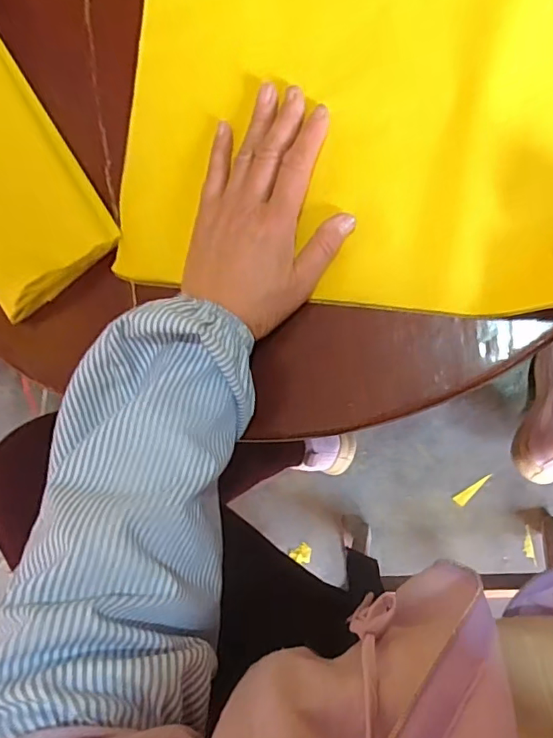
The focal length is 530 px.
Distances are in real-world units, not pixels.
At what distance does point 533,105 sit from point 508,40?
0.148 feet

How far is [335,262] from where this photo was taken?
1.324ft

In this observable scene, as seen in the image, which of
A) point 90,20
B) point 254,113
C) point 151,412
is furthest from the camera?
point 90,20

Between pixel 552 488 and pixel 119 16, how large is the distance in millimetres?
794

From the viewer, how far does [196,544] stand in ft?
1.021

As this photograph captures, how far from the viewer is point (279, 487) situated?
0.904m

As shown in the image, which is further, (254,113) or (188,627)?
(254,113)

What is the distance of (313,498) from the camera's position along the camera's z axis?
89.4 cm

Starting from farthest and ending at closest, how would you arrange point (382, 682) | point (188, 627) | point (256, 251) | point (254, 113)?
point (254, 113) > point (256, 251) > point (188, 627) > point (382, 682)

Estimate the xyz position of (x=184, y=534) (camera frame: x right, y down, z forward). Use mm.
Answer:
(-53, 97, 303)

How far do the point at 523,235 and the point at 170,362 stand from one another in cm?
25.3

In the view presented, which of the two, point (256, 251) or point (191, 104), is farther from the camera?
point (191, 104)

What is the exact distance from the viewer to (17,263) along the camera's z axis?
45.5 centimetres

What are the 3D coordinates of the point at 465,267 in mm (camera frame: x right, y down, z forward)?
(135, -69, 378)

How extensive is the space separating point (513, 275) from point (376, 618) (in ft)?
0.822

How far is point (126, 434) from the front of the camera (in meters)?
0.328

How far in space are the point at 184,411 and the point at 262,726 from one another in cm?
19.1

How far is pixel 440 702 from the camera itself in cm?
18.4

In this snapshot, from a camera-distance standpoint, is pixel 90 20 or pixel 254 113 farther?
pixel 90 20

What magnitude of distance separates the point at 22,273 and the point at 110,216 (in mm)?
82

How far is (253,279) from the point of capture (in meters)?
0.376

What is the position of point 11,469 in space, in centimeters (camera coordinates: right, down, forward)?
(-20.6, 8.3, 43.4)

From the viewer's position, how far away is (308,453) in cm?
75.3
